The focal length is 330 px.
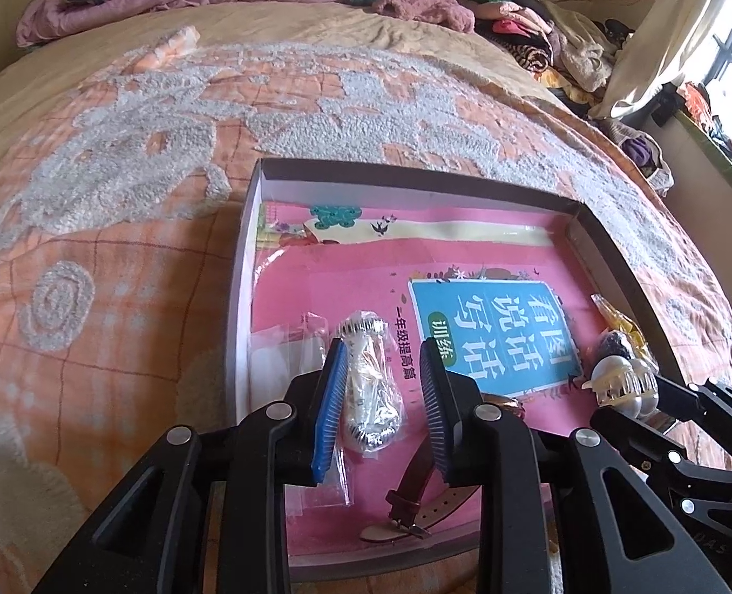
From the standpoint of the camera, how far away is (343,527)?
0.404 feet

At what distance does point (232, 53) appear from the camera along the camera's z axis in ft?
1.331

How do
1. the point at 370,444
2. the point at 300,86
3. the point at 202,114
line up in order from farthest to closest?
the point at 300,86, the point at 202,114, the point at 370,444

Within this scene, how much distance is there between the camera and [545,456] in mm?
65

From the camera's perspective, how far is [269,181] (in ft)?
0.701

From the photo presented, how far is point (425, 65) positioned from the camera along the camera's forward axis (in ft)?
1.711

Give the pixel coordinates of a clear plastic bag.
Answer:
[370,390]

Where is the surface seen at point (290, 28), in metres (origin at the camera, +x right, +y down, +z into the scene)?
(-0.186, -0.613, 0.568)

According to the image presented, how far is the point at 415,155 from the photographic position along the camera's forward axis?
0.306 metres

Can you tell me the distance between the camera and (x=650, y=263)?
1.035 feet

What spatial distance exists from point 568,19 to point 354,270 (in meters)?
1.977

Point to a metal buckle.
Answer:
(413, 530)

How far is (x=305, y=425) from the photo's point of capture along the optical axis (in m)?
0.078

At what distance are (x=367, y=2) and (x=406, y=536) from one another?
1495 millimetres

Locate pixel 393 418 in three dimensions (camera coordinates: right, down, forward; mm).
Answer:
(12, 54, 141)

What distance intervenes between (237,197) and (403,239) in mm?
125

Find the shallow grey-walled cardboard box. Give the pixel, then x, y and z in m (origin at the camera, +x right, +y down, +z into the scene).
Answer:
(242, 272), at (-0.062, -0.012, 0.159)

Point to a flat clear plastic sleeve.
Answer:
(275, 358)

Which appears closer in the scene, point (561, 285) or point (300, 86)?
point (561, 285)

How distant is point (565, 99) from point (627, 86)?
0.364 metres

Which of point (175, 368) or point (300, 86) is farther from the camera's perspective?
point (300, 86)
